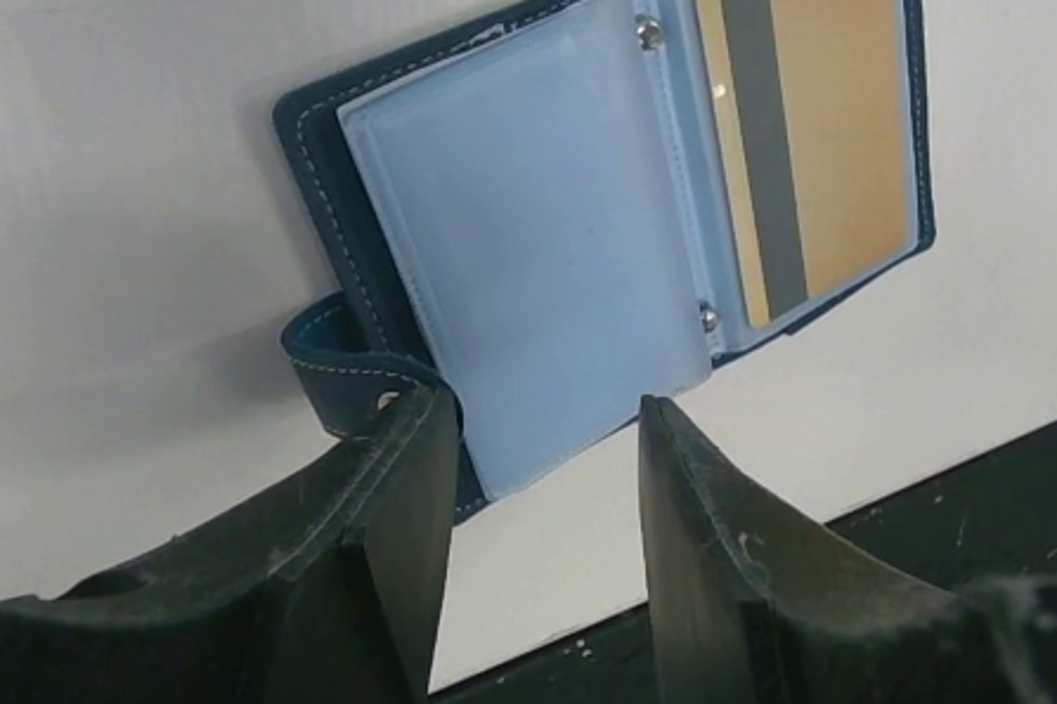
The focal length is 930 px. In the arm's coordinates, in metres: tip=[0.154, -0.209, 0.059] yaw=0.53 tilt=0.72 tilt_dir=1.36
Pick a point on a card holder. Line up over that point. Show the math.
Card holder: at (604, 187)
Where the gripper would land: (443, 318)
Gap right in the image: about 0.039 m
Gap up in the image: about 0.020 m
Image right, in the arm's axes = (cos(yaw), sin(yaw)) = (cos(0.53), sin(0.53)) = (0.863, 0.506)
Image up, in the arm's axes = (-sin(yaw), cos(yaw)) = (-0.506, 0.863)
Move = gap right * image right + gap up * image up = 0.039 * (0.863, 0.506) + 0.020 * (-0.506, 0.863) = (0.024, 0.037) m
Goal = tip + move = (0.154, -0.209) + (0.024, 0.037) = (0.178, -0.172) m
Distance to move = sqrt(0.024^2 + 0.037^2) = 0.044 m
Lined up already (within 0.02 m)? 0.044 >= 0.02, so no
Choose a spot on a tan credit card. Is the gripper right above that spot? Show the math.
Tan credit card: at (800, 24)
Where the gripper would land: (443, 318)
Gap right in the image: about 0.088 m
Gap up in the image: about 0.052 m
Image right, in the arm's axes = (cos(yaw), sin(yaw)) = (cos(0.53), sin(0.53)) = (0.863, 0.506)
Image up, in the arm's axes = (-sin(yaw), cos(yaw)) = (-0.506, 0.863)
Move = gap right * image right + gap up * image up = 0.088 * (0.863, 0.506) + 0.052 * (-0.506, 0.863) = (0.050, 0.089) m
Goal = tip + move = (0.154, -0.209) + (0.050, 0.089) = (0.204, -0.120) m
Distance to move = sqrt(0.050^2 + 0.089^2) = 0.102 m
Lined up (within 0.02 m)? 0.102 >= 0.02, so no
